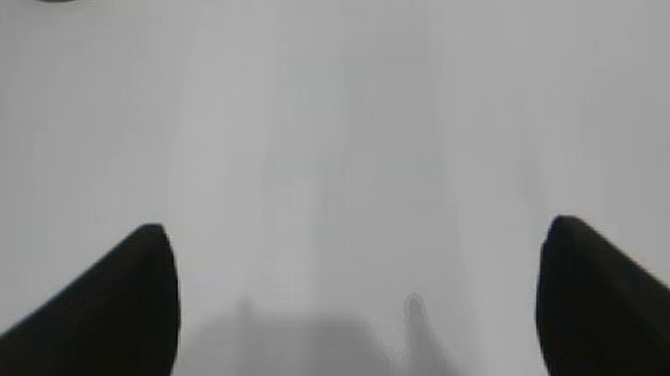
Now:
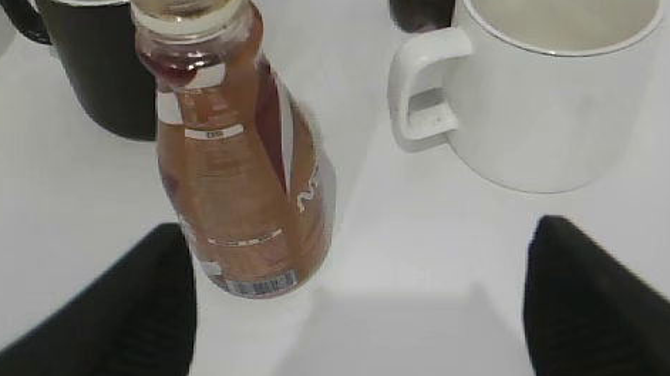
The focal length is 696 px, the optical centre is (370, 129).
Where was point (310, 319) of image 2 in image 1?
[108, 3]
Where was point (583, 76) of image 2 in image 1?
out of view
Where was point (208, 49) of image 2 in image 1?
out of view
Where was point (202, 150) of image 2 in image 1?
out of view
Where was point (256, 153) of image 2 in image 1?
out of view
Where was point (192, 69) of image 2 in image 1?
out of view
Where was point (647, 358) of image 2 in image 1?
on the gripper
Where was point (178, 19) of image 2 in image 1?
out of view
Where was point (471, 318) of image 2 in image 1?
out of view
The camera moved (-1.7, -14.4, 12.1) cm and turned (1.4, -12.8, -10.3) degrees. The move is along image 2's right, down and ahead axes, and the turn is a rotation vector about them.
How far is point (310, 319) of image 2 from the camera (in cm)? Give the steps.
Same point in image 1: (108, 3)
Lens distortion: small
With the camera's turn undone = (108, 3) rotated by (-1.4, 12.8, 10.3) degrees = (298, -2)
Parallax in y = -2 - 319 = -321 px
Pixels from centre = -2 - 129 = -131 px
Depth = (focal length × move down - pixels from centre × move ahead) / parallax = (696 × (-14.4) - (-131) × 12.1) / (-321) = (-10022.4 - (-1585.1)) / (-321) = -8437.3 / (-321) = 26.3 cm
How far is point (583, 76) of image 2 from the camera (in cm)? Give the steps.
Same point in image 1: out of view, so can't triangulate
Depth by eye ≈ 24.8 cm
